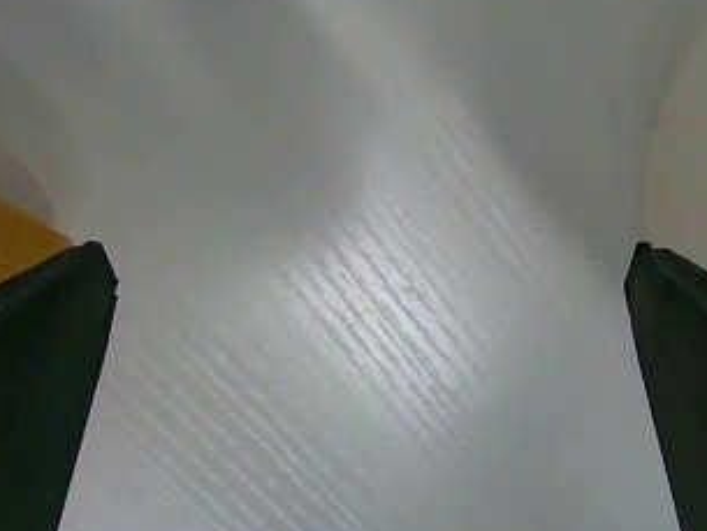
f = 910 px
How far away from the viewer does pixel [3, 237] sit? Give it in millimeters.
210 mm
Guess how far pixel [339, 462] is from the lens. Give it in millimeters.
279 mm
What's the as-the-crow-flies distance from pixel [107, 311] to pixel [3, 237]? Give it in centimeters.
7.1 cm
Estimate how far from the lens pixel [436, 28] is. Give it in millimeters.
256 mm
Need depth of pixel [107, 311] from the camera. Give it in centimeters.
15.2 cm
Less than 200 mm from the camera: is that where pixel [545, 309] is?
no
